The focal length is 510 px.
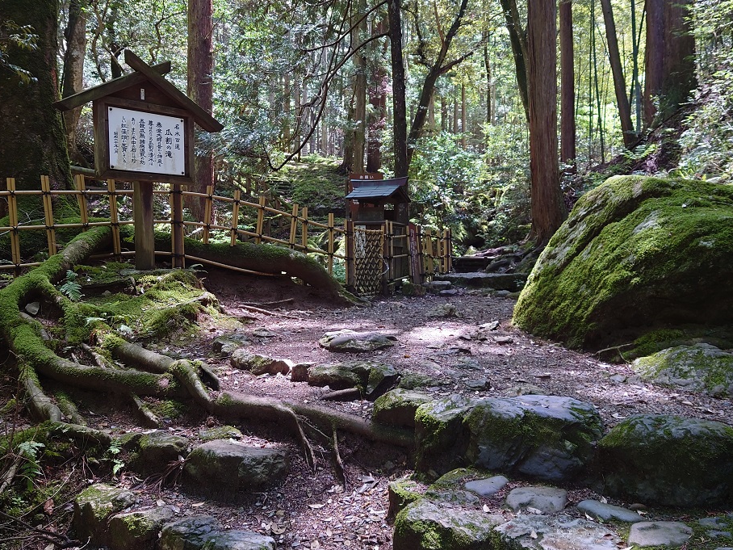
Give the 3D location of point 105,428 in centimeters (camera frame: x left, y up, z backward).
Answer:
(204, -120, -407)

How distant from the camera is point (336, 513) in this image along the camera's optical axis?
10.4 feet

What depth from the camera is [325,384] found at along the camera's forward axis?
4.46 meters

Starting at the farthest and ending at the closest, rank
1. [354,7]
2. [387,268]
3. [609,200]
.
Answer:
[354,7], [387,268], [609,200]

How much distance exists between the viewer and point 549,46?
10.9 m

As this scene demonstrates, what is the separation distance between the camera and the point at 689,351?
13.7ft

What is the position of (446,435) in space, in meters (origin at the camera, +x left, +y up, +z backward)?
(-0.51, -1.01, -3.21)

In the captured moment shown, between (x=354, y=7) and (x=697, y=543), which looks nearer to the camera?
(x=697, y=543)

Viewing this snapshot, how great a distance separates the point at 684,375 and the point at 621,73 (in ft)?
47.1

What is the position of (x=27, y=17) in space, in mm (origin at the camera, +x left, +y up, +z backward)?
(4883, 3710, -7515)

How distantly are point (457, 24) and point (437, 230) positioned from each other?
20.1 feet

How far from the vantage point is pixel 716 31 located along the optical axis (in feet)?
33.6

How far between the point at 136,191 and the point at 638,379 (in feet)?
20.3

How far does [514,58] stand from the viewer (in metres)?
16.8

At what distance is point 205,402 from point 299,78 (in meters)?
11.5

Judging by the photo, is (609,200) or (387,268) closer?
(609,200)

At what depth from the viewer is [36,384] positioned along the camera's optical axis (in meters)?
4.31

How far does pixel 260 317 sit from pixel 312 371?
294 centimetres

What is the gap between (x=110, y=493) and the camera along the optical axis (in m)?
3.29

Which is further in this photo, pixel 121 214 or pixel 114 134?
pixel 121 214

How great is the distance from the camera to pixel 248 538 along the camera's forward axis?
2790 millimetres

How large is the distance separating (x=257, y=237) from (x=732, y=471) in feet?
24.1

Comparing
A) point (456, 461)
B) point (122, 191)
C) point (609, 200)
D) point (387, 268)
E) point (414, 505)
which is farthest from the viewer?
point (387, 268)
